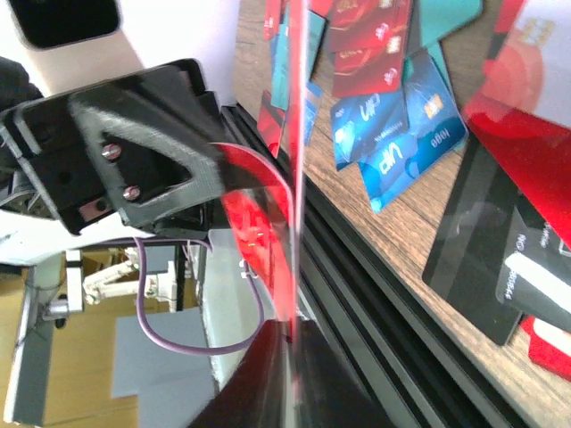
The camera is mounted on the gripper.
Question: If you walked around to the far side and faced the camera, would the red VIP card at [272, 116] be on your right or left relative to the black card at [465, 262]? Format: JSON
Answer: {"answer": "right"}

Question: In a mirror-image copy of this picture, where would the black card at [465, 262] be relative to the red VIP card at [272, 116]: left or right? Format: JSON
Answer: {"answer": "left"}

